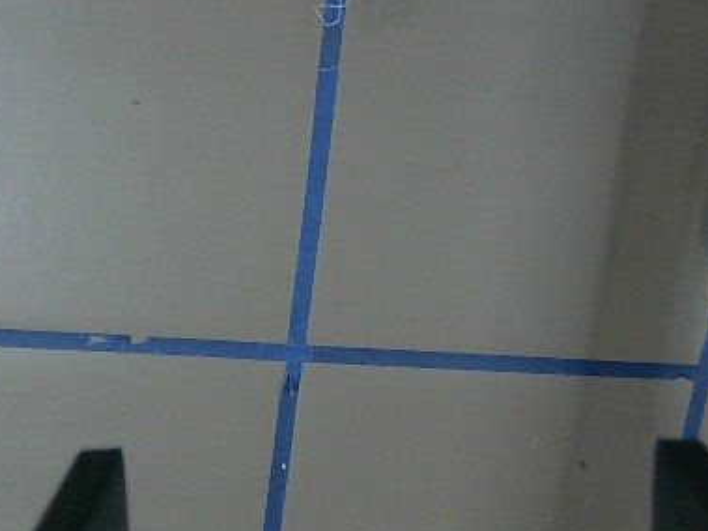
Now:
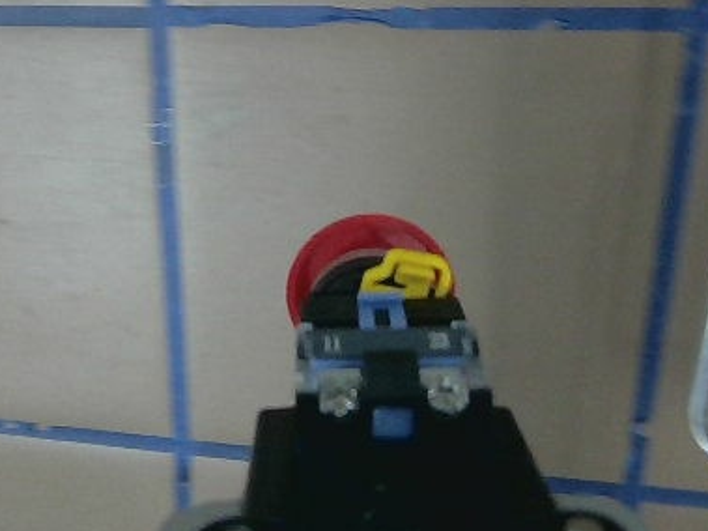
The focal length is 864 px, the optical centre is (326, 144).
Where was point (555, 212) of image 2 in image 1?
[675, 107]
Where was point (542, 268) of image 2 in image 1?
[658, 158]
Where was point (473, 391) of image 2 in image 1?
moved
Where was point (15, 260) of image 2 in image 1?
[128, 146]
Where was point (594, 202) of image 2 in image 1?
[707, 99]
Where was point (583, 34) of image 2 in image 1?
out of view
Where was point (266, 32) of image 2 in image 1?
out of view
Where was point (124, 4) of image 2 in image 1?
out of view
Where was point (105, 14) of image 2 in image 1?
out of view
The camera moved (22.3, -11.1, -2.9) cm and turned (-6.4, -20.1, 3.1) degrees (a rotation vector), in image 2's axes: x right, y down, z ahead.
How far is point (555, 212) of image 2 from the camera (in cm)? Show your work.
Match in image 1: (675, 107)
Lens distortion: small
Without the rotation = (675, 107) rotated by (6.4, 20.1, -3.1) degrees = (1109, -47)
Shift in x = 1109 - 555 = 554 px
Pixels from centre = 1109 - 326 = 783 px
Depth = (focal length × move right - pixels from centre × move ahead) / shift = (864 × 22.3 - 783 × (-2.9)) / 554 = (19267.2 - (-2270.7)) / 554 = 21537.9 / 554 = 38.9 cm
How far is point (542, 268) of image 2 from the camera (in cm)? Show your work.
Match in image 1: (658, 158)
Lens distortion: small
Without the rotation = (658, 158) rotated by (6.4, 20.1, -3.1) degrees = (1082, 20)
Shift in x = 1082 - 542 = 540 px
Pixels from centre = 1082 - 326 = 756 px
Depth = (focal length × move right - pixels from centre × move ahead) / shift = (864 × 22.3 - 756 × (-2.9)) / 540 = (19267.2 - (-2192.4)) / 540 = 21459.6 / 540 = 39.7 cm
